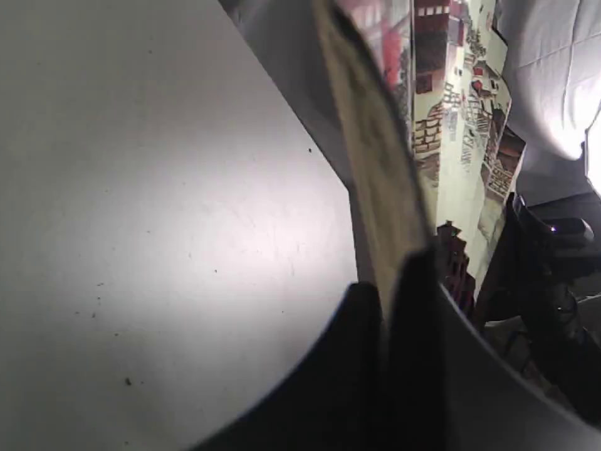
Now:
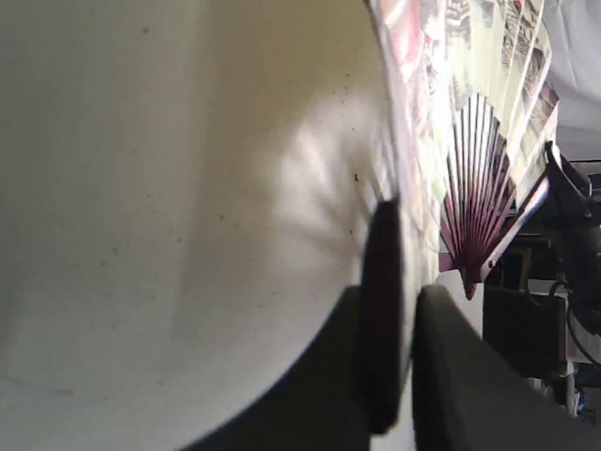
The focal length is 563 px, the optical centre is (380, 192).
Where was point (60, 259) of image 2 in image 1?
out of view
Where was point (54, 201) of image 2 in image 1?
out of view
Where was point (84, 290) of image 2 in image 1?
out of view
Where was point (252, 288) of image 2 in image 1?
out of view
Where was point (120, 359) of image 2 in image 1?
out of view
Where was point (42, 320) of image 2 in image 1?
out of view
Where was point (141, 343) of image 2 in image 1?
out of view
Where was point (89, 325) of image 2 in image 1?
out of view
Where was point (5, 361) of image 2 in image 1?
out of view
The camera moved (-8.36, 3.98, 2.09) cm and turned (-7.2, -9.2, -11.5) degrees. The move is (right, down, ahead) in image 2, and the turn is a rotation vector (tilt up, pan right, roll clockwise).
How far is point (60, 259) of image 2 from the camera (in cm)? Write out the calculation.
Same point in image 1: out of view, so can't triangulate
Estimated depth: about 10.5 cm
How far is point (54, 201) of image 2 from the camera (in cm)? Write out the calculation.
Same point in image 1: out of view, so can't triangulate
Estimated depth: about 10.3 cm
